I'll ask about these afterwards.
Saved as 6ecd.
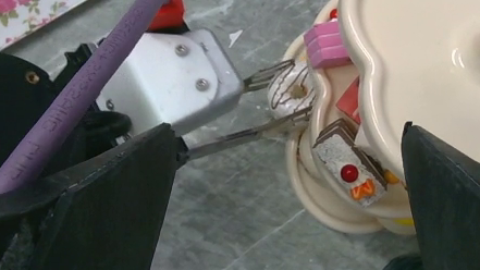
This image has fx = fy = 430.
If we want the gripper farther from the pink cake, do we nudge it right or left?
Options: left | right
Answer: left
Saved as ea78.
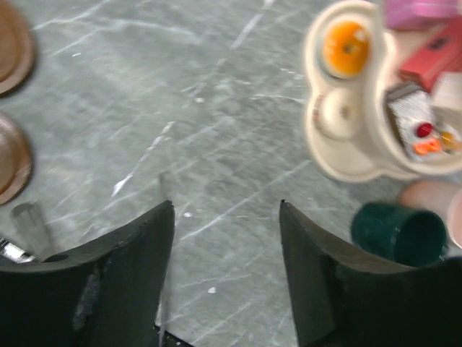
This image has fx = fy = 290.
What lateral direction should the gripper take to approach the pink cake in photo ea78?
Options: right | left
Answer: right
